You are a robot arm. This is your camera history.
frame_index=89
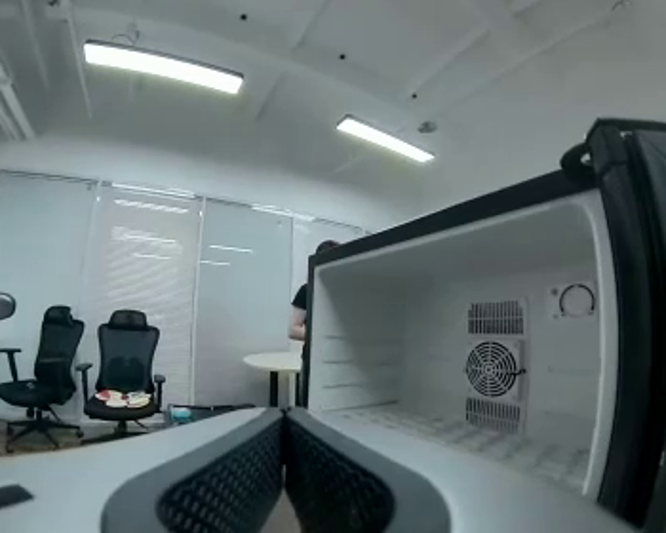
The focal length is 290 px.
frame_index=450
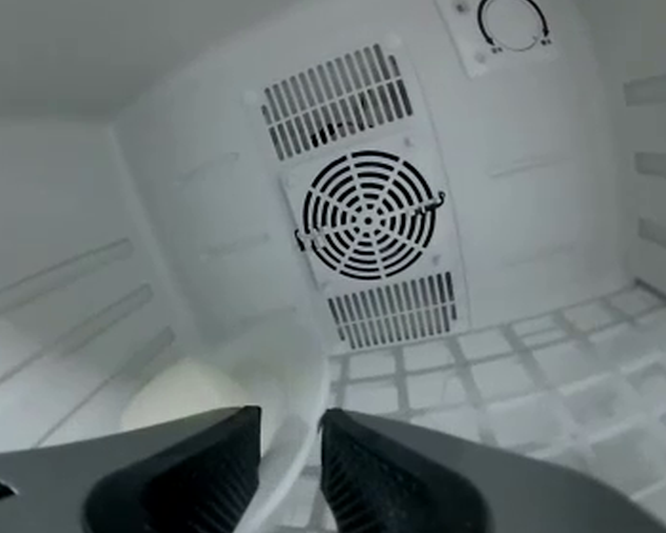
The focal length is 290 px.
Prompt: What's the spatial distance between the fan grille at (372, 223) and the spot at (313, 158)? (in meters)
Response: Best guess: 0.06 m.

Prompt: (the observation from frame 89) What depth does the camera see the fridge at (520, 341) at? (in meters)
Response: About 0.36 m.

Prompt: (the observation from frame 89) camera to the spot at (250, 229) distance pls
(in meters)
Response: About 3.19 m.

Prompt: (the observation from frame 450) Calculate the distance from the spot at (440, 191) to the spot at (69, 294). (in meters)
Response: It's about 0.24 m.

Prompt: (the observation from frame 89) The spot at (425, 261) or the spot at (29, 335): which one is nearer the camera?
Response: The nearer one is the spot at (425, 261).

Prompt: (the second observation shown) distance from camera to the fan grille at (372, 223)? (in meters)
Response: Maybe 0.18 m.

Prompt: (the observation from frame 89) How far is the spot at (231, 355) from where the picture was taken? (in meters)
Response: I'd estimate 2.86 m.

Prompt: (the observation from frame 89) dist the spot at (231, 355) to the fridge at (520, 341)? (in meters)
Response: Estimated: 2.96 m.

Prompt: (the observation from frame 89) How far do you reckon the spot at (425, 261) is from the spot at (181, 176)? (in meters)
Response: The distance is about 3.20 m.

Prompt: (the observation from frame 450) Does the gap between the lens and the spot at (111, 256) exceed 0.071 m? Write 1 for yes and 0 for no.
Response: 1

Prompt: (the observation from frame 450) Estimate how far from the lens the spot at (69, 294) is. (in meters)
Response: Maybe 0.13 m.

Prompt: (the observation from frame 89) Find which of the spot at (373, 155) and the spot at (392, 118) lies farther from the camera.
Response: I think the spot at (373, 155).

